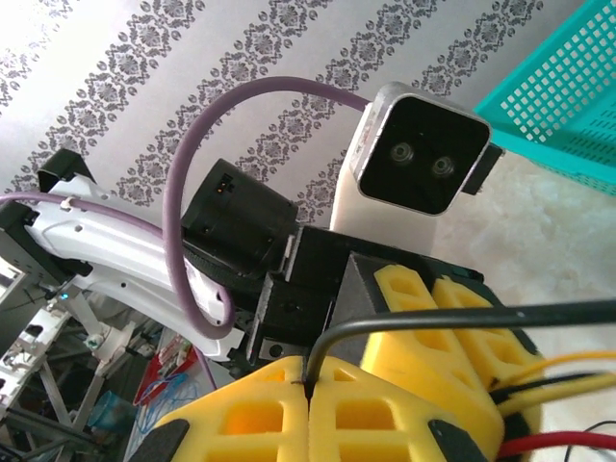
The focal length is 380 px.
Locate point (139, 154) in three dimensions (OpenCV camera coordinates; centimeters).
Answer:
(-30.7, -14.6, 68.4)

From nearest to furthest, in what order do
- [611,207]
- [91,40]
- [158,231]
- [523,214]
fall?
1. [158,231]
2. [611,207]
3. [523,214]
4. [91,40]

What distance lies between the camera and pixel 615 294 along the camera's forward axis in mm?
333

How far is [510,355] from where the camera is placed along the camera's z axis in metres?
0.112

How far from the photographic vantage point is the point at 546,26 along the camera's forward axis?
672 mm

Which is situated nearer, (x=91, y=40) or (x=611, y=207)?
(x=611, y=207)

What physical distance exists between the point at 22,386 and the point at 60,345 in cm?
49.3

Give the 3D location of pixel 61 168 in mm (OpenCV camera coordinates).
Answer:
(-215, -57, 326)

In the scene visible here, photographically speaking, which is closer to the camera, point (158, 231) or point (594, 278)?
point (158, 231)

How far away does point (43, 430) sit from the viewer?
2846 mm

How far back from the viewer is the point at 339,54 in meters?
0.650

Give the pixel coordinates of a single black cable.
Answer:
(462,319)

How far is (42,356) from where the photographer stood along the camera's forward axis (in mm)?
3207

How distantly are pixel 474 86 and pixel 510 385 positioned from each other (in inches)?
28.95

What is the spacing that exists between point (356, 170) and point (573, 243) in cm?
35.0

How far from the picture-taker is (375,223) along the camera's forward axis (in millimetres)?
166

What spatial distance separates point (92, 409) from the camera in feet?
10.088

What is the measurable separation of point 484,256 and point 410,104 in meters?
0.383
